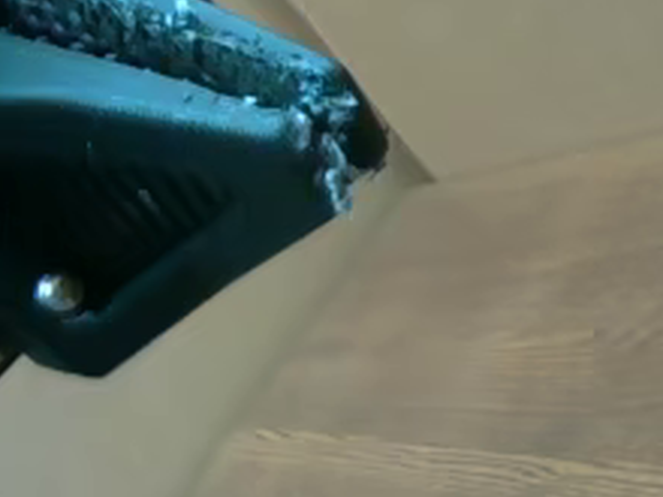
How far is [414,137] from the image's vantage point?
46.33 inches

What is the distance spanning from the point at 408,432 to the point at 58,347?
0.696 meters

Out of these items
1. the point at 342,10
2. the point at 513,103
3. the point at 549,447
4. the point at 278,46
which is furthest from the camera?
the point at 342,10

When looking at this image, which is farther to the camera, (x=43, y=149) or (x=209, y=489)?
(x=209, y=489)

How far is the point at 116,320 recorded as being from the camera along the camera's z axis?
16.7cm

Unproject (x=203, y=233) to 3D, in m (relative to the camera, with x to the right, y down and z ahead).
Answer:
(-0.018, -0.002, 0.149)

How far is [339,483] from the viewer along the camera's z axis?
86.5 centimetres

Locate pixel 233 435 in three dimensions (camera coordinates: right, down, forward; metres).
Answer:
(-0.102, 0.205, 1.087)

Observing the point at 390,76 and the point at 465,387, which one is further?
the point at 390,76

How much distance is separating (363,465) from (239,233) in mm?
740

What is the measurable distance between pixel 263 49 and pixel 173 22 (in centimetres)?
1.7

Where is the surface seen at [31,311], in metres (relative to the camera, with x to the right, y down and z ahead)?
(-0.049, 0.011, 0.171)

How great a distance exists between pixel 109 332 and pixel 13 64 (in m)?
0.046

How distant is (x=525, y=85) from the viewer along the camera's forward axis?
0.995 meters

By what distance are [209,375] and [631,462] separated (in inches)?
23.20

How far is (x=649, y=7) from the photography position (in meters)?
0.828

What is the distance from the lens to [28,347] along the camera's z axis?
18.4 centimetres

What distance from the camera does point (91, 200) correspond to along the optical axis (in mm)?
157

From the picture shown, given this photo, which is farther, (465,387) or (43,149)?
(465,387)

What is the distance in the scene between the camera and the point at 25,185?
15.9 cm

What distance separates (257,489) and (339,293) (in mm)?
286

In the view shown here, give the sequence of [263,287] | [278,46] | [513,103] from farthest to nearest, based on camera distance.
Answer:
[263,287] > [513,103] > [278,46]

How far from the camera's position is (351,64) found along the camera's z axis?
3.795ft
